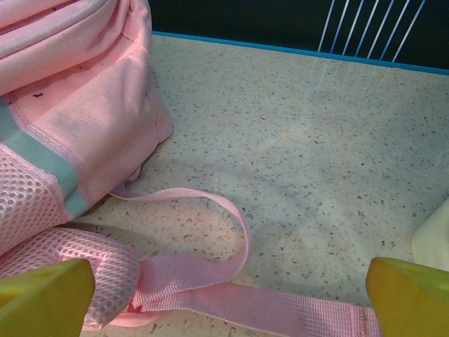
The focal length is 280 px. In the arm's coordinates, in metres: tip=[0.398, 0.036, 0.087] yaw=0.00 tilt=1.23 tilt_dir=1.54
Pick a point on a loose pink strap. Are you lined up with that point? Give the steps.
Loose pink strap: pixel (231, 281)
Spot straight below the gripper: (219, 333)
Gap right in the image ≈ 0.007 m
Gap up in the image ≈ 0.028 m
Image right, in the arm's axes = (cos(yaw), sin(yaw)) = (cos(0.00), sin(0.00)) = (1.000, 0.000)
Image up, in the arm's axes = (-sin(yaw), cos(yaw)) = (0.000, 1.000)
Move = gap right · image right + gap up · image up = 0.007 · (1.000, 0.000) + 0.028 · (0.000, 1.000) = (0.007, 0.028) m
Goal = tip + move = (0.398, 0.036) + (0.007, 0.028) = (0.405, 0.064) m
Length of the move = √(0.007² + 0.028²) = 0.029 m
Lined up (within 0.02 m)? 0.029 ≥ 0.02, so no
